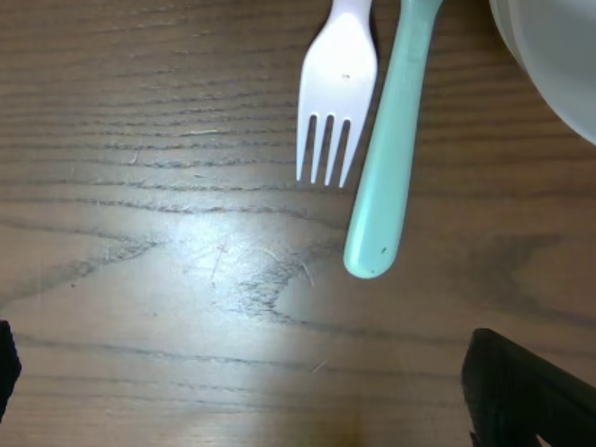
**Question:** For alignment with the white fork, what lateral step should the arm take? Answer in cm. No need to be exact. Leave out the unit. Positive means right.
**Answer:** 4

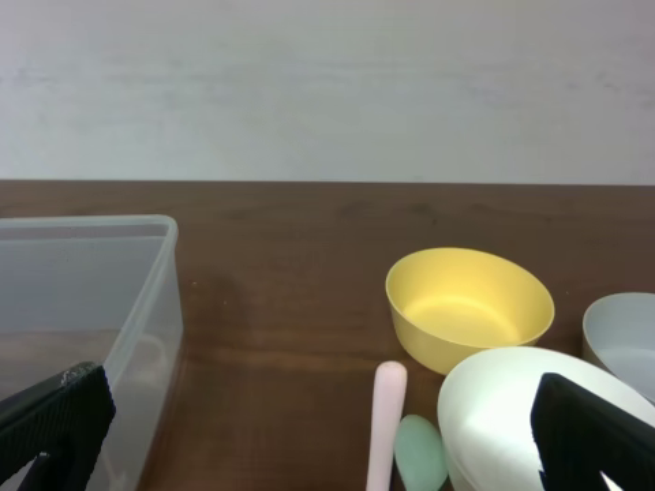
**Question:** For alignment with the yellow cup, what lateral step should the arm take? Answer in cm. No need to be exact. Leave out the unit. Use signs: + is right.
**Answer:** 13

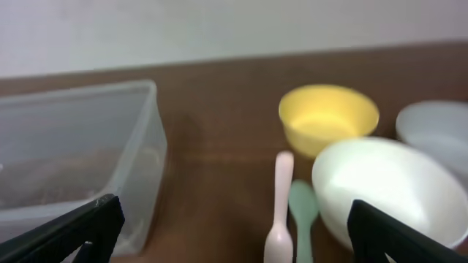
**Question:** For alignment with the yellow cup, what lateral step should the arm take? Answer in cm. No need to be exact. Leave out the unit. Positive means right.
**Answer:** 14

